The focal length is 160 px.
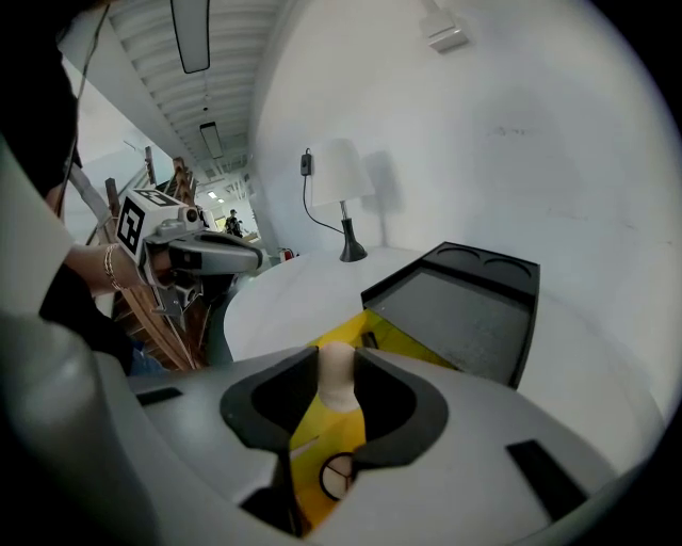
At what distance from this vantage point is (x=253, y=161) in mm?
2382

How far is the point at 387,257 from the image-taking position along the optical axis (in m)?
0.51

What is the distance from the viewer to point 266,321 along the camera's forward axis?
33.8 centimetres

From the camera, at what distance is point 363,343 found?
0.714 feet

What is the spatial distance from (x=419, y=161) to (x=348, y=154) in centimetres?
19.4

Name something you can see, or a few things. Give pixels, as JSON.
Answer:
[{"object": "small white disc", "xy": [338, 476]}]

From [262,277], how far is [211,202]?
486.4 centimetres

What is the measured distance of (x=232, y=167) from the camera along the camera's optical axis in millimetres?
3094

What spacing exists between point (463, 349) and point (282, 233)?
2.35 metres

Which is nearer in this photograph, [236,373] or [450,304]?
[236,373]

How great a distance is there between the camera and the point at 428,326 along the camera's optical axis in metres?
0.17

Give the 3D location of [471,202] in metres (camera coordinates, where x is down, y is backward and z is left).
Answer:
(-0.156, -0.299, -0.313)

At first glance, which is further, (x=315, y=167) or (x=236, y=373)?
(x=315, y=167)

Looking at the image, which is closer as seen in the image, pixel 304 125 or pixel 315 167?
pixel 315 167

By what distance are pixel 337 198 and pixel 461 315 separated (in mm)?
364

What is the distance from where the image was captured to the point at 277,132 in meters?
1.07

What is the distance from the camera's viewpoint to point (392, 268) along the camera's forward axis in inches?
17.17

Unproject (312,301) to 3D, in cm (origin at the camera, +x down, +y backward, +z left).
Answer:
(8.0, -37.7, 6.3)
